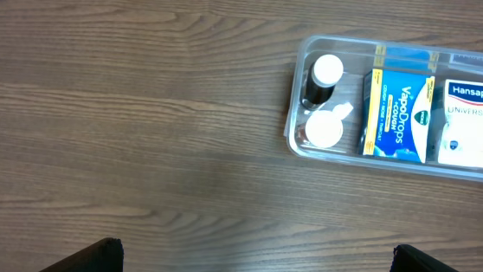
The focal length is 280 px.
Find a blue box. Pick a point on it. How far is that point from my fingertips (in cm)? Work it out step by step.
Where the fingertips would meet: pixel (253, 254), depth: about 9.5 cm
Blue box: pixel (396, 90), depth: about 36.0 cm
Ahead = object depth - fingertip depth = 36.0 - 9.5 = 26.5 cm
Right of the fingertips: about 18.2 cm
Down from the fingertips: about -11.7 cm
Distance = sqrt(ahead^2 + right^2 + down^2) = sqrt(26.5^2 + 18.2^2 + (-11.7)^2) = 34.2 cm
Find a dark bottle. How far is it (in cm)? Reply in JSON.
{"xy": [325, 72], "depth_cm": 28.3}
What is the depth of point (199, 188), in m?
0.41
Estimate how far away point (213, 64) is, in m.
0.40
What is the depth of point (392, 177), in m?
0.40
